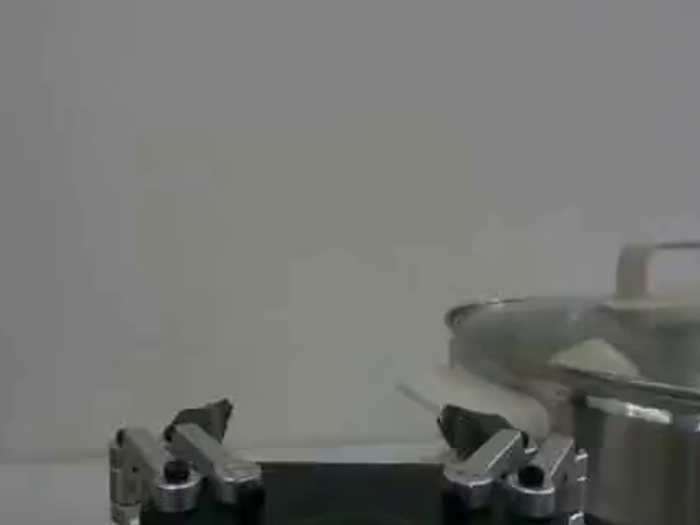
real distance the surface at (200, 226) to the surface at (381, 327) (centimetres): 25.4
measured distance the surface at (615, 198) to the surface at (197, 188) (centimetres): 53.4
the surface at (66, 239) / the surface at (61, 280) distance (centimetres): 4.8
the surface at (66, 239) z distance from camera (centimetres): 59.0
camera-to-surface at (61, 280) distance (centimetres): 59.4
the surface at (197, 188) z-depth (centimetres): 61.3
estimated depth of the surface at (381, 327) (centimetres): 67.8
